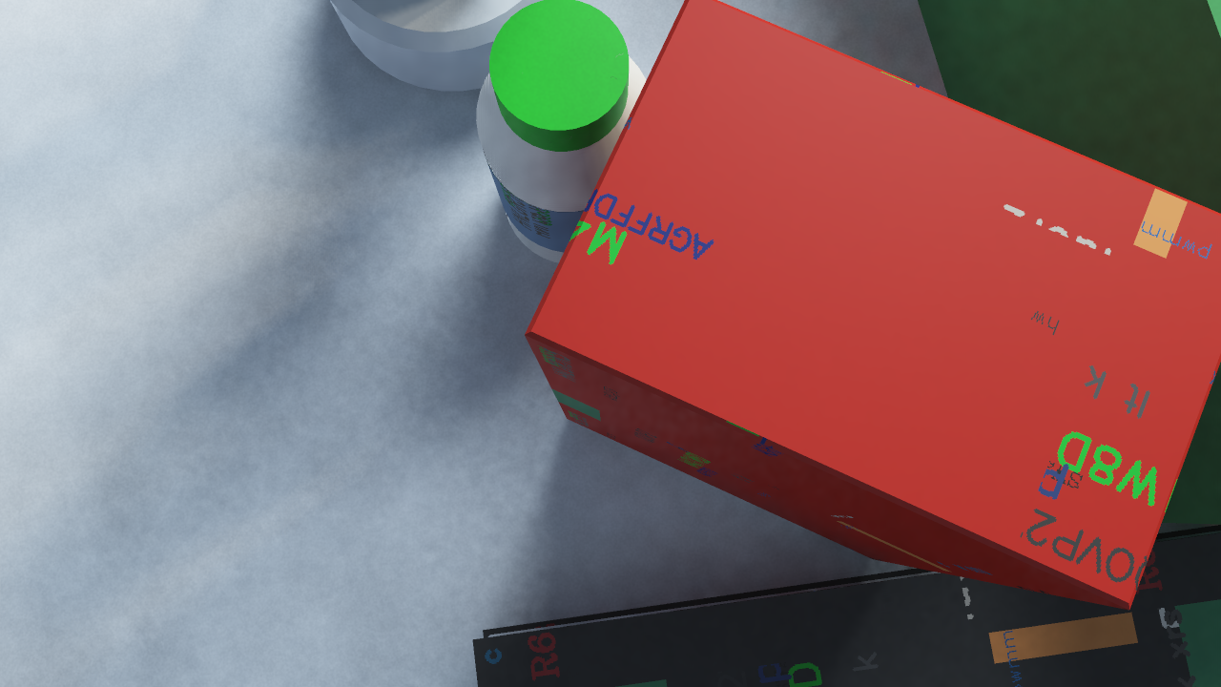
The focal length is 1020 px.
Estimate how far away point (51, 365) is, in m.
0.301
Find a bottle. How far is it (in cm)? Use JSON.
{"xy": [553, 115], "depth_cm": 21.5}
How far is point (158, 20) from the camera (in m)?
0.319
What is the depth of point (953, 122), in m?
0.158
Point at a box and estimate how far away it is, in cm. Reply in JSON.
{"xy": [887, 314], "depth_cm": 15.3}
